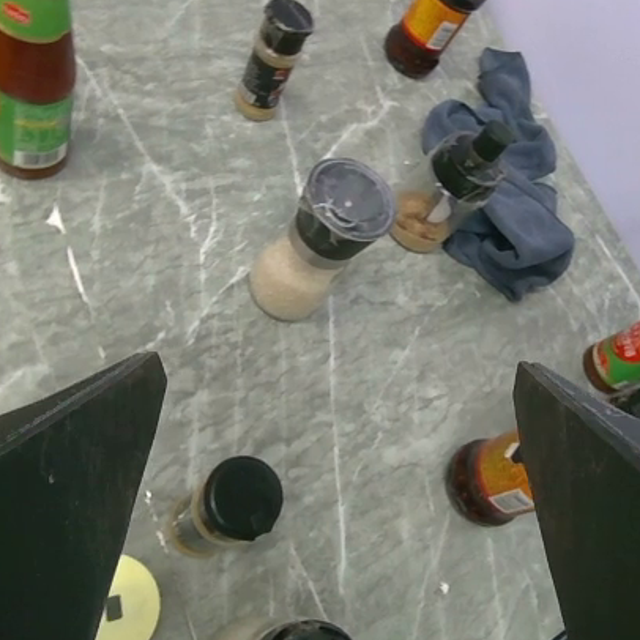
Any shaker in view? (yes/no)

yes

